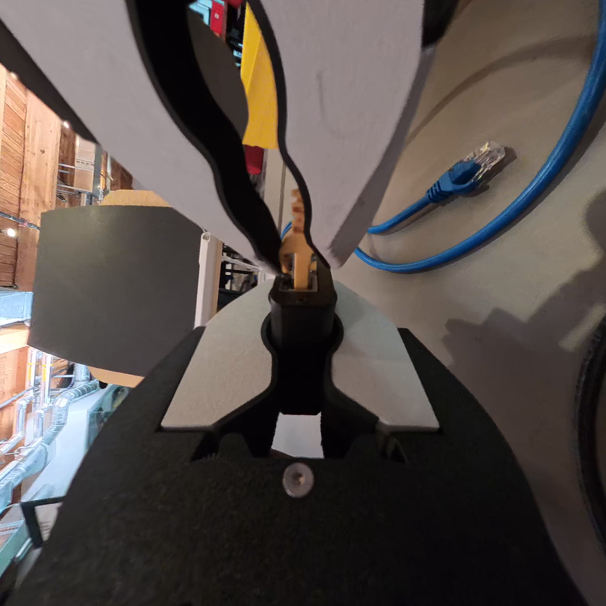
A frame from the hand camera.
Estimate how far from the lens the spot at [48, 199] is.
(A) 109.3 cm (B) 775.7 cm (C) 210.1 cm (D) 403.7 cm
D
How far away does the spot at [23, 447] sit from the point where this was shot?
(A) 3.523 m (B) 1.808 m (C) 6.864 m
A
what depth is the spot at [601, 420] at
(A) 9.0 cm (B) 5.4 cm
A
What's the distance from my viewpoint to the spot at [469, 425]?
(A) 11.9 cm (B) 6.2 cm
B
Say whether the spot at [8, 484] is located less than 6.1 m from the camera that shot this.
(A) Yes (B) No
A
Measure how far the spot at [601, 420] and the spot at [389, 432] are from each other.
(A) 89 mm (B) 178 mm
A
